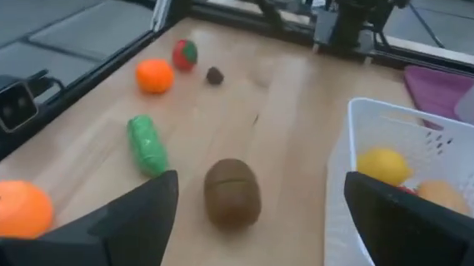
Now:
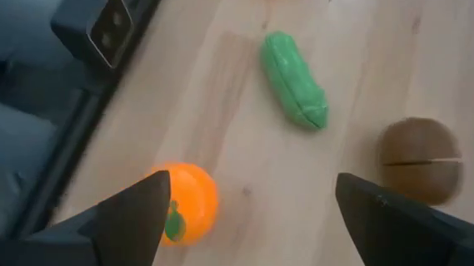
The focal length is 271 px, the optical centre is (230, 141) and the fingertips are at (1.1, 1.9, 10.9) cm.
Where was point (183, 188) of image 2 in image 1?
[11, 190]
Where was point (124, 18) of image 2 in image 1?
[29, 103]
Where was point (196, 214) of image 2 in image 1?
[11, 207]
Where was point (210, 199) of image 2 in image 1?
[34, 205]
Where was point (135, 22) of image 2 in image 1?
[42, 112]
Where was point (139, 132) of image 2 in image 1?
[14, 177]
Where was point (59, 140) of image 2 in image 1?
out of view
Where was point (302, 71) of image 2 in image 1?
[152, 136]
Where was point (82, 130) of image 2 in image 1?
out of view
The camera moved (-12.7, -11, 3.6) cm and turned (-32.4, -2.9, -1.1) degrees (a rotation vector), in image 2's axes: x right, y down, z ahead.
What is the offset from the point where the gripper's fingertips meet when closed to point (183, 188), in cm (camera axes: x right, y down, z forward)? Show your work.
Match in image 1: (11, 190)
Lens distortion: small
Without the rotation = (11, 190) rotated by (32.4, 2.9, 1.1) degrees = (20, 27)
Shift in x = 20 - 183 = -163 px
Pixels from centre = 20 - 230 = -210 px
Depth = (focal length · move right - pixels from centre · move ahead) / shift = (271 · (-12.7) - (-210) · 3.6) / (-163) = (-3441.7 - (-756)) / (-163) = -2685.7 / (-163) = 16.5 cm
Right of the camera = (x - centre x) · depth / focal length = (183 - 230) · 16.5 / 271 = -2.9 cm
Down from the camera = (y - centre y) · depth / focal length = (188 - 141) · 16.5 / 271 = 2.9 cm
Offset = (right, down, depth) - fingertips = (-2.9, 2.9, 16.5) - (1.1, 1.9, 10.9) = (-4.0, 1.0, 5.6) cm
Between the fingers? no
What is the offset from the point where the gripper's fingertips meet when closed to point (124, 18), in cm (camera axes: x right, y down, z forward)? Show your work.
Match in image 1: (29, 103)
Lens distortion: small
Without the rotation = (29, 103) rotated by (32.4, 2.9, 1.1) degrees = (-3, -89)
Shift in x = -3 - 124 = -127 px
Pixels from centre = -3 - 230 = -233 px
Depth = (focal length · move right - pixels from centre · move ahead) / shift = (271 · (-12.7) - (-233) · 3.6) / (-127) = (-3441.7 - (-838.8)) / (-127) = -2602.9 / (-127) = 20.5 cm
Right of the camera = (x - centre x) · depth / focal length = (124 - 230) · 20.5 / 271 = -8.0 cm
Down from the camera = (y - centre y) · depth / focal length = (18 - 141) · 20.5 / 271 = -9.3 cm
Offset = (right, down, depth) - fingertips = (-8.0, -9.3, 20.5) - (1.1, 1.9, 10.9) = (-9.1, -11.2, 9.6) cm
Between the fingers? no
